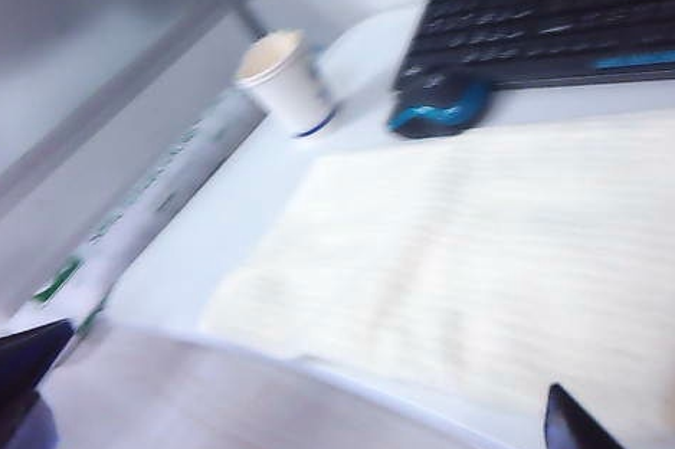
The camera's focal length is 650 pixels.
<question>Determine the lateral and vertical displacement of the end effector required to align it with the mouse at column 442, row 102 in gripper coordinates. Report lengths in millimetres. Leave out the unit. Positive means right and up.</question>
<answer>63, -158</answer>
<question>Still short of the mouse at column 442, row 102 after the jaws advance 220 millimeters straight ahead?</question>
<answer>yes</answer>
